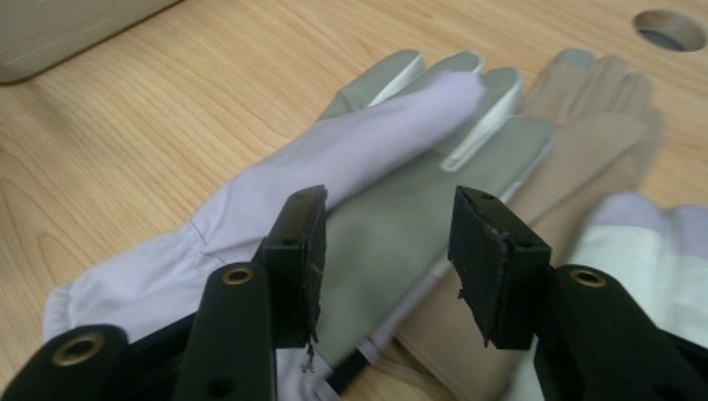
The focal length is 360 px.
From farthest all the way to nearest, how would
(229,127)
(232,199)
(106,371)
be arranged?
1. (229,127)
2. (232,199)
3. (106,371)

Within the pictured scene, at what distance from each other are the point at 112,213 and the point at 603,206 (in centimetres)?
24.4

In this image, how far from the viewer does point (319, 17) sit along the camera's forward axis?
27.6cm

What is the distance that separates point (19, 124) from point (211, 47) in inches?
5.01

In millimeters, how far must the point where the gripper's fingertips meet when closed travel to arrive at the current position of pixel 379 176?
51

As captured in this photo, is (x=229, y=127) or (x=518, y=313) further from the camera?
(x=229, y=127)

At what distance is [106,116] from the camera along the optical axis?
22.7 centimetres

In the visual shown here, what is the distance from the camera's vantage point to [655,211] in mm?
159

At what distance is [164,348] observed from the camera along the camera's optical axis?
0.204ft

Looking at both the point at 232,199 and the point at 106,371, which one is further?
the point at 232,199

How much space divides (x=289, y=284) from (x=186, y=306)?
0.213 feet

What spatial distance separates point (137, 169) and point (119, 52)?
110 mm

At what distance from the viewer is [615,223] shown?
155 millimetres

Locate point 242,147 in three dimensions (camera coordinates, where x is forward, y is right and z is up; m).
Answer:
(0.214, -0.065, 0.031)

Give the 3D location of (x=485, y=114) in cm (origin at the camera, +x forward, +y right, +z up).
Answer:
(18.1, 6.6, 4.3)

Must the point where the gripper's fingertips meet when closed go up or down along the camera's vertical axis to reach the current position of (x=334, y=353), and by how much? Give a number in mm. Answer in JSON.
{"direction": "down", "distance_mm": 48}

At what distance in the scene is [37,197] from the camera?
7.76 inches

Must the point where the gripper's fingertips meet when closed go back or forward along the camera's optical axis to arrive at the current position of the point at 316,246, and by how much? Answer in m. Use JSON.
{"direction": "back", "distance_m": 0.028}

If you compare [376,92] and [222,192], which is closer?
[222,192]

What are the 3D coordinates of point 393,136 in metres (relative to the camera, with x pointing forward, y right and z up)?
(0.155, 0.017, 0.027)

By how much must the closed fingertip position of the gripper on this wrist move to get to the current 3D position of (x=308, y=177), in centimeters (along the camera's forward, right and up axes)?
(3.7, -2.7, 1.6)

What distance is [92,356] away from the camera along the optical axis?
0.052m

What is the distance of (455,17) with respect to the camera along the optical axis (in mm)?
276

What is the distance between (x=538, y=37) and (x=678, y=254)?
0.185 metres

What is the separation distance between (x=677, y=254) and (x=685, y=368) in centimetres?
12.9

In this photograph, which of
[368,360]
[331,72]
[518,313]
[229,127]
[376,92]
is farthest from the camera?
[331,72]

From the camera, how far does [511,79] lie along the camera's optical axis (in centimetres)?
19.6
